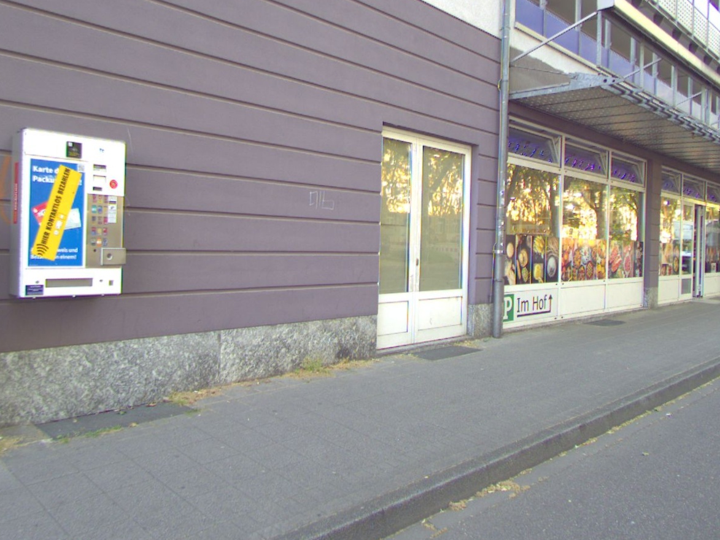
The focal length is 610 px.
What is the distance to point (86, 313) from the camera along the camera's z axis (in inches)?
166

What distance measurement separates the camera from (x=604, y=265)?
11433 mm

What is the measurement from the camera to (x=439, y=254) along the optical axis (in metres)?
7.70

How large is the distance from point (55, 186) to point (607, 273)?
10182 mm

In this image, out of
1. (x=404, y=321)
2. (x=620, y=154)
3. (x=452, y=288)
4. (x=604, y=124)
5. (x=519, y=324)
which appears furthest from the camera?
(x=620, y=154)

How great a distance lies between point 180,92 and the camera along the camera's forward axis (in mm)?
4686

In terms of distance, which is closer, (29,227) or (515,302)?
(29,227)

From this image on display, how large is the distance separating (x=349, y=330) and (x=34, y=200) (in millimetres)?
3419

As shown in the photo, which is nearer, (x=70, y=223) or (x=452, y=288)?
(x=70, y=223)

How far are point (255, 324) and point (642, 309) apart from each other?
9568 millimetres

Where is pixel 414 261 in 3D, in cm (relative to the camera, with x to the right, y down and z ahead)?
(62, -10, 726)

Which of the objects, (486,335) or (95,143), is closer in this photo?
(95,143)

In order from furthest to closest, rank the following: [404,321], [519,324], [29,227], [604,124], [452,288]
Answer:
1. [604,124]
2. [519,324]
3. [452,288]
4. [404,321]
5. [29,227]

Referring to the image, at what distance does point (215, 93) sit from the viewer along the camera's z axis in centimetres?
491

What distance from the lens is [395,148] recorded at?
6973 millimetres

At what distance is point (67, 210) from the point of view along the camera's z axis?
150 inches

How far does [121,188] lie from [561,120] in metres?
7.43

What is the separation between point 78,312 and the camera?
13.6 feet

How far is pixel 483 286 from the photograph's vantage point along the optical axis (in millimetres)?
8171

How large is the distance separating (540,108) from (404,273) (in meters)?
3.72

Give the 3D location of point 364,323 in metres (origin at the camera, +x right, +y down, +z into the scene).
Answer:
(0.04, 0.53, 6.46)

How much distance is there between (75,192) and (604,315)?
381 inches

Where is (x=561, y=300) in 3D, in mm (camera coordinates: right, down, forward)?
(3241, 470, 10192)
